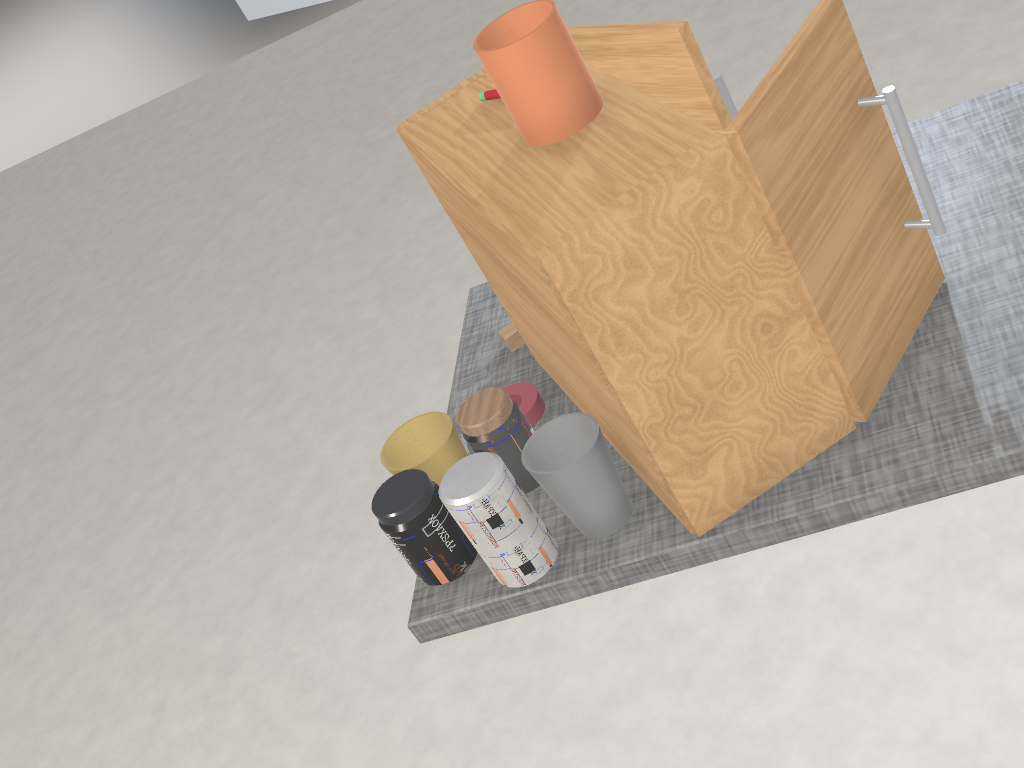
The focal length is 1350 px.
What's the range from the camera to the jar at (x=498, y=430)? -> Somewhere near 1.32m.
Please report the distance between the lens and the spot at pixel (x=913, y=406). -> Maybe 1.20m.
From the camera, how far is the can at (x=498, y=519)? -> I'd say 1.21m.
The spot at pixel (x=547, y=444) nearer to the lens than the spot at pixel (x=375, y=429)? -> Yes
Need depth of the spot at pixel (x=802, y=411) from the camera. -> 1.18m from the camera.
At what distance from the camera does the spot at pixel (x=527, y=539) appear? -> About 1.23m.
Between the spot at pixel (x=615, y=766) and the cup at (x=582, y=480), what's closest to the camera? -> Pretty sure it's the cup at (x=582, y=480).
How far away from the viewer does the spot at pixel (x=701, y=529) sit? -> The spot at pixel (x=701, y=529) sits about 1.20m away.
